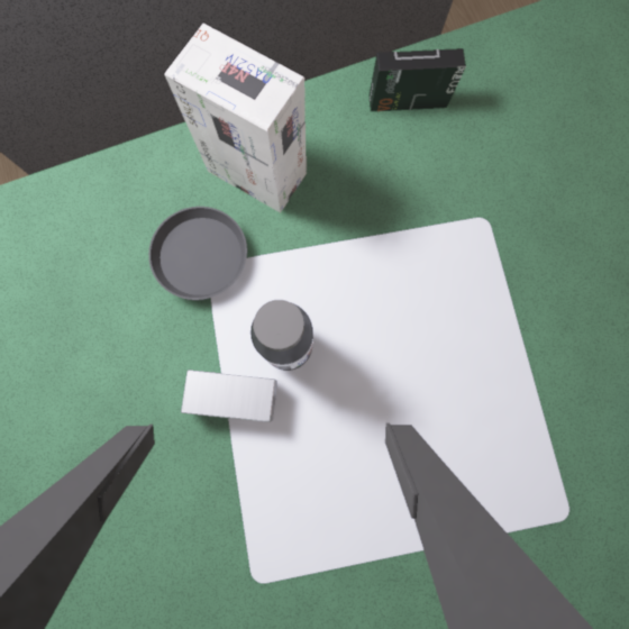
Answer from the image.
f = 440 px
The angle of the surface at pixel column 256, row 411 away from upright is 90 deg.
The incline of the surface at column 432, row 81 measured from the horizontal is 90 deg.
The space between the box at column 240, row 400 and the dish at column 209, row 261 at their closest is 57 millimetres.
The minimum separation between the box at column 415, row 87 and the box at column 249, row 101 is 85 millimetres.
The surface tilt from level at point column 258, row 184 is 90 deg.
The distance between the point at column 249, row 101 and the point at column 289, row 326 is 140 millimetres.
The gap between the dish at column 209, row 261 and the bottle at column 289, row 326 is 44 millimetres.
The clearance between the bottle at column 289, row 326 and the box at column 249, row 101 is 95 millimetres.
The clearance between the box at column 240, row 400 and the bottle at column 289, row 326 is 9 millimetres.
